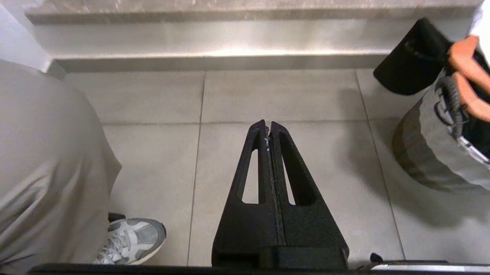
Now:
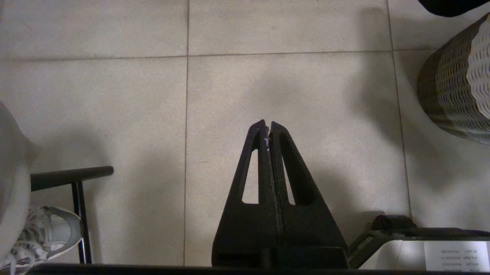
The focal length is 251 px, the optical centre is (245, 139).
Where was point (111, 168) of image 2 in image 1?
[123, 216]
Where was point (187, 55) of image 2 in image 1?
[199, 123]
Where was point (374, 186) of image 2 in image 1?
[367, 237]
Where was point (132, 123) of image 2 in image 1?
[147, 176]
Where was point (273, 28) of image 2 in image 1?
[270, 103]
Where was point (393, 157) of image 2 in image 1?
[381, 209]
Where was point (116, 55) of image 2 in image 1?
[141, 122]
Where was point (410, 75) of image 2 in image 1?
[385, 139]
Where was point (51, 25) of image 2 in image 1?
[94, 99]
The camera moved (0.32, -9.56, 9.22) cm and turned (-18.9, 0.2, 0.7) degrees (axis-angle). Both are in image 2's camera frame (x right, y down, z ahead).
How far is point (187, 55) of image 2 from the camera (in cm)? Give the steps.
Same point in image 1: (199, 123)
Lens distortion: small
Without the rotation = (199, 123) rotated by (18.9, -0.2, -0.7) degrees = (194, 35)
Disparity in y = 35 − 55 = -20 px
Pixels from centre = 35 − 139 = -104 px
Depth = (focal length × move down − pixels from centre × move ahead) ÷ disparity = (251 × (-9.56) − (-104) × 9.22) ÷ (-20) = (-2399.56 − (-958.88)) ÷ (-20) = -1440.68 ÷ (-20) = 72.0 cm
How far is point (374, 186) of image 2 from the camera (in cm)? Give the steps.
Same point in image 1: (367, 237)
Lens distortion: small
Without the rotation = (367, 237) rotated by (18.9, -0.2, -0.7) degrees = (358, 148)
Disparity in y = 148 − 186 = -38 px
Pixels from centre = 148 − 139 = 9 px
Depth = (focal length × move down − pixels from centre × move ahead) ÷ disparity = (251 × (-9.56) − 9 × 9.22) ÷ (-38) = (-2399.56 − 82.98) ÷ (-38) = -2482.54 ÷ (-38) = 65.3 cm
